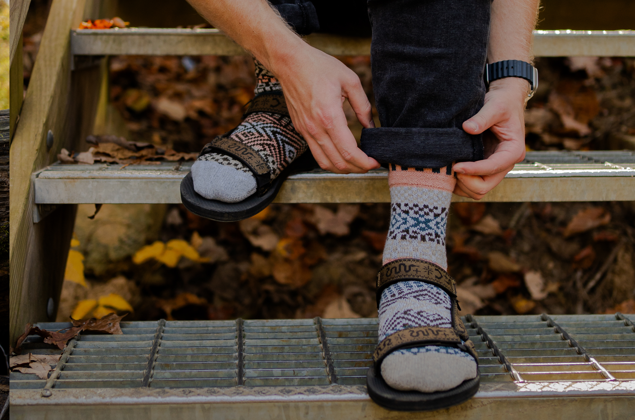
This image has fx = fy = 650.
Prompt: To grasp the brown strap sandal at 420,341, what opening width is needed (inches)? Number only.
Response: 3.6

Prompt: What's the range from the camera to the cream knit sock at 418,296 (inches)? Number only.
Response: 26.6

Prompt: How long is the rolled jean cuff at 421,146, as best you can tell (inches)? Number only.
Response: 5.1

Prompt: The brown strap sandal at 420,341 or the black rubber sole at 242,206, which one's closer?
Response: brown strap sandal

